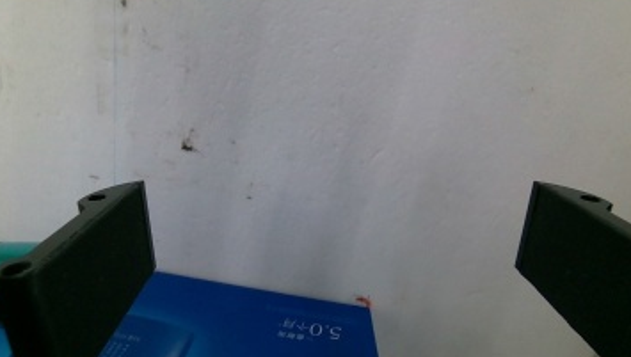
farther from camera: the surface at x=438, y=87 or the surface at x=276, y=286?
The surface at x=276, y=286.

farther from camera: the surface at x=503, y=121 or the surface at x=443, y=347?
The surface at x=443, y=347.

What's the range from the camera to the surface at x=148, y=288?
Approx. 21 centimetres.

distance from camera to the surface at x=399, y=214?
Approx. 21 centimetres.

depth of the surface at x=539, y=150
Approx. 20 centimetres.

